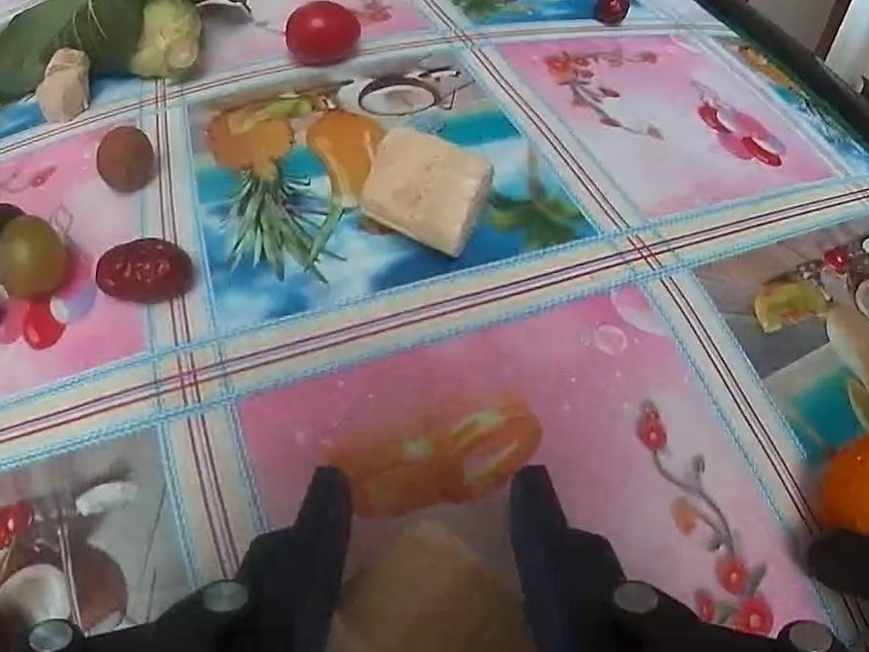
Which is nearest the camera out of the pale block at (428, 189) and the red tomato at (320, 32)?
pale block
